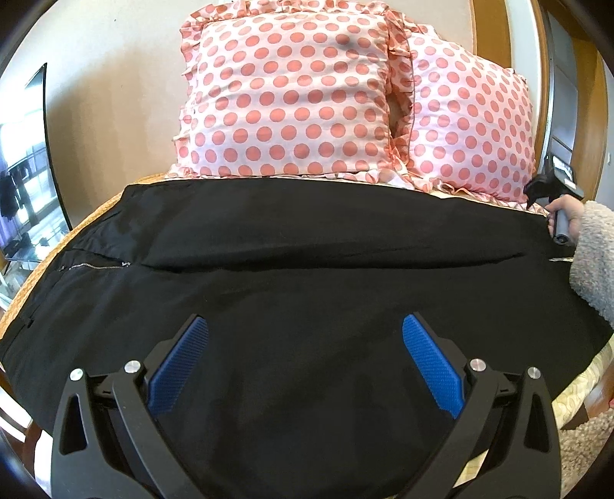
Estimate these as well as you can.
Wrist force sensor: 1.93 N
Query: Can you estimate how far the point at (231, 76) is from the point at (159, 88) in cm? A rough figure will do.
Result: 27 cm
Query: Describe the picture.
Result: A pair of black pants is spread out over a bed with two polka-dot pillows behind it, while a gripper with blue pads reaches in from below and a hand holds a dark device at the right.
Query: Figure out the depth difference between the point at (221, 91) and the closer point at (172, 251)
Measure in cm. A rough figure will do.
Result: 15 cm
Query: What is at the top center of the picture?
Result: It is a ruffled pillow with a pink polka-dot pattern.
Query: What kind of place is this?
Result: It looks like a bedroom, with the camera facing a bed.
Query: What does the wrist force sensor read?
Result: The wrist force sensor reads 1.93 N.
